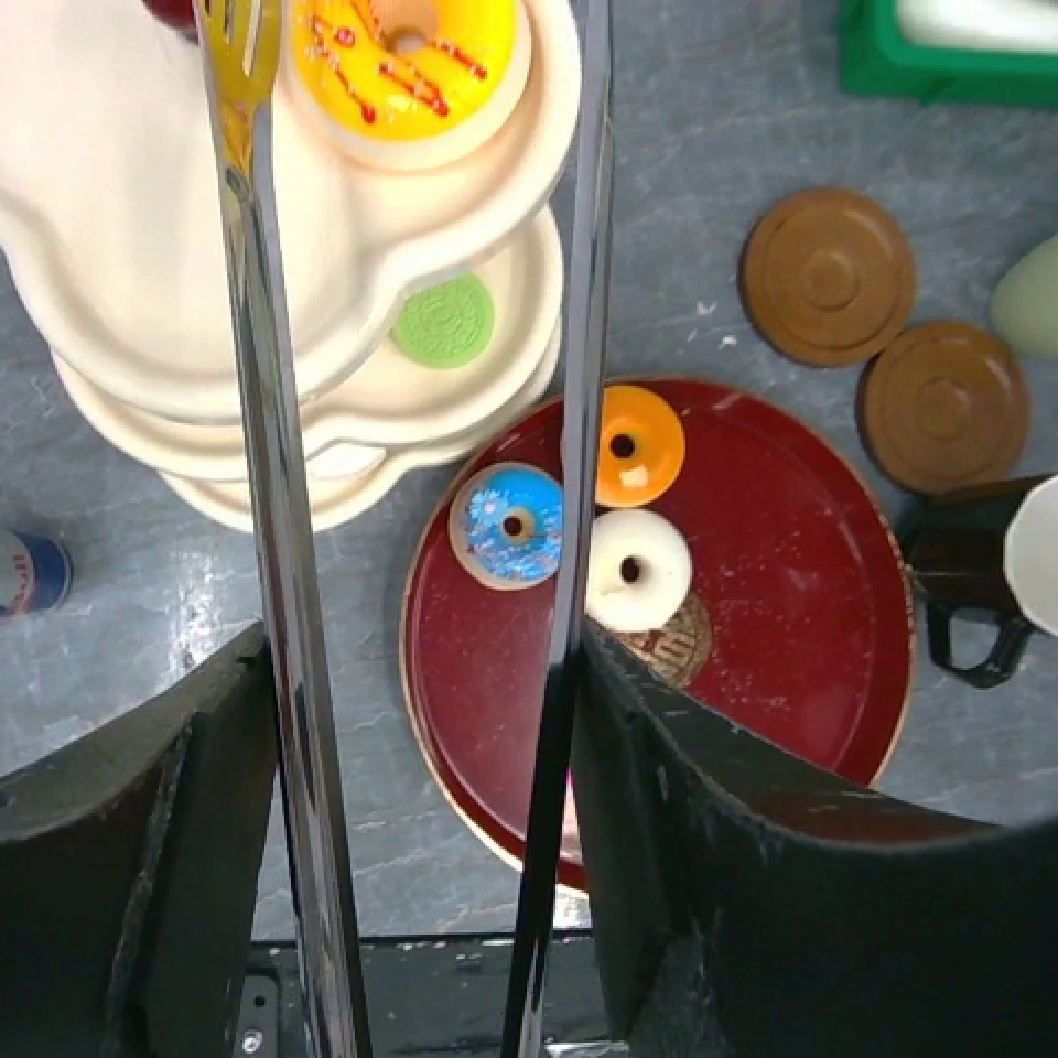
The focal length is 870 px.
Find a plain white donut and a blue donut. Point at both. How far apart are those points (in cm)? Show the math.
Plain white donut: at (633, 534), depth ≈ 48.0 cm
Blue donut: at (501, 494), depth ≈ 46.8 cm
Difference across the image ≈ 7.7 cm
Depth difference = 48.0 − 46.8 = 1.2 cm
Total distance = √(difference across the image² + depth difference²) = √(7.7² + 1.2²) = 7.8 cm
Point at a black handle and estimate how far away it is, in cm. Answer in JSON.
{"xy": [1001, 662], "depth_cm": 43.0}
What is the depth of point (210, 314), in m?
0.252
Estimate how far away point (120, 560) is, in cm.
48.4
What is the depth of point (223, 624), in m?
0.489
